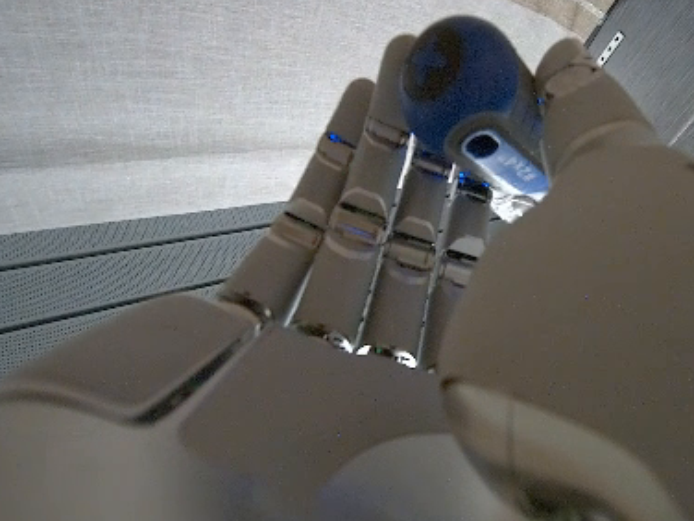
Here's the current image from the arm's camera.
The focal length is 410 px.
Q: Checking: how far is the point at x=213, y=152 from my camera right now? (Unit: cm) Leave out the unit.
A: 73.2
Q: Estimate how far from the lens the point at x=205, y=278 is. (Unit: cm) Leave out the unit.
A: 161.4
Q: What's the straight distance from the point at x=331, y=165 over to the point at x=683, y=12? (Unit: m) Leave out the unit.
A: 2.001
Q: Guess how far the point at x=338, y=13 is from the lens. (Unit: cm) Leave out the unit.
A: 61.8
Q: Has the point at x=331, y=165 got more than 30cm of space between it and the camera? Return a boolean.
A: False
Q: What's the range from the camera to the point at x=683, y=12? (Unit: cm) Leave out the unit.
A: 134.8
